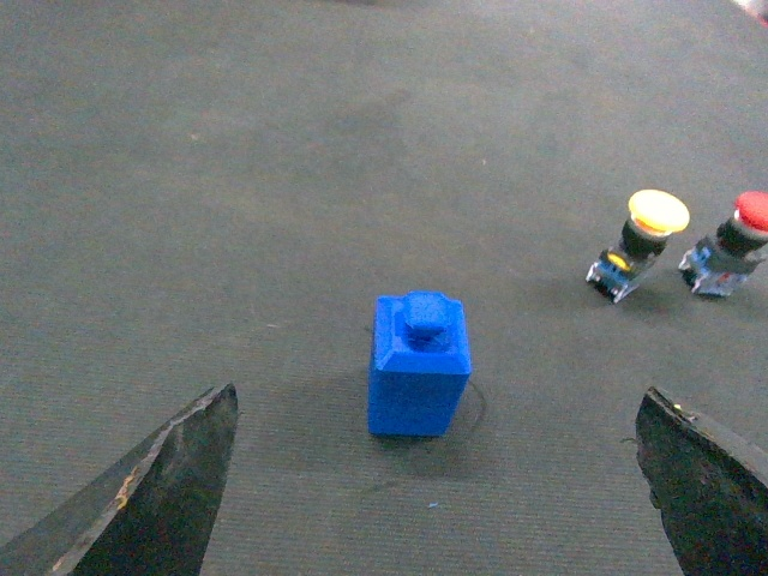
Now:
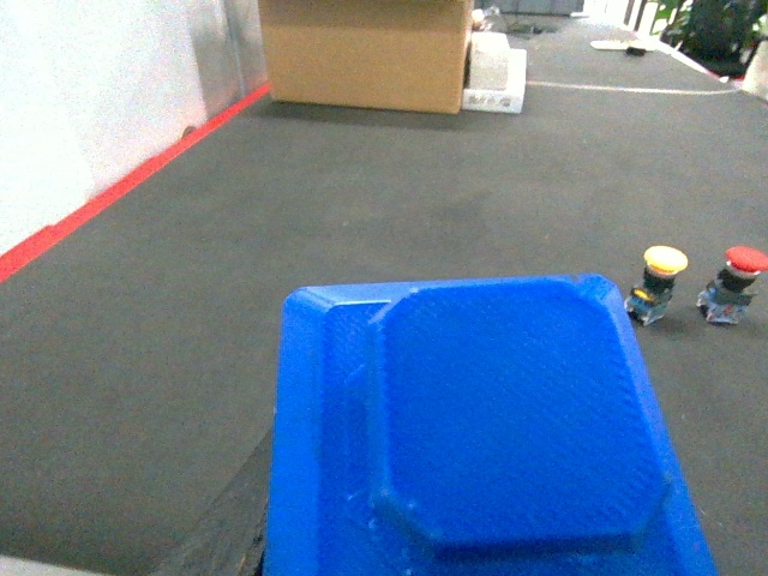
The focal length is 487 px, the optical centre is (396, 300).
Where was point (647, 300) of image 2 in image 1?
[624, 269]
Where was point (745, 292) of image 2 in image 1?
[750, 256]
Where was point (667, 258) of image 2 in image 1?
[661, 212]
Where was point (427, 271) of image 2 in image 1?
[312, 215]
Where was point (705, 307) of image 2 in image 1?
[690, 273]
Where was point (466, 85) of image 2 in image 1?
out of view
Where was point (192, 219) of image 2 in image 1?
out of view
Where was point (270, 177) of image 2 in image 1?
[89, 58]
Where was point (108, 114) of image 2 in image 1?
out of view
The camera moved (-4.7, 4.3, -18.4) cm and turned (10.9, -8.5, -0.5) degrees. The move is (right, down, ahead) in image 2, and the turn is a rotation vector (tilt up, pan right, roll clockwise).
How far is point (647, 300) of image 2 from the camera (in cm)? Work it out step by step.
Same point in image 1: (624, 269)
Lens distortion: small
Corrected for the turn = (624, 269) rotated by (-10.9, 8.5, 0.5) degrees = (721, 366)
Parallax in x = 721 - 647 = 74 px
Pixels from centre = 721 - 396 = 325 px
Depth = (focal length · move right - pixels from centre · move ahead) / parallax = (487 · (-4.7) - 325 · (-18.4)) / 74 = (-2288.9 - (-5980)) / 74 = 3691.1 / 74 = 49.9 cm
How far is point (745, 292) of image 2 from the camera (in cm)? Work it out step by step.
Same point in image 1: (750, 256)
Lens distortion: small
Corrected for the turn = (750, 256) rotated by (-10.9, 8.5, 0.5) degrees = (876, 353)
Parallax in x = 876 - 745 = 131 px
Pixels from centre = 876 - 396 = 480 px
Depth = (focal length · move right - pixels from centre · move ahead) / parallax = (487 · (-4.7) - 480 · (-18.4)) / 131 = (-2288.9 - (-8832)) / 131 = 6543.1 / 131 = 49.9 cm
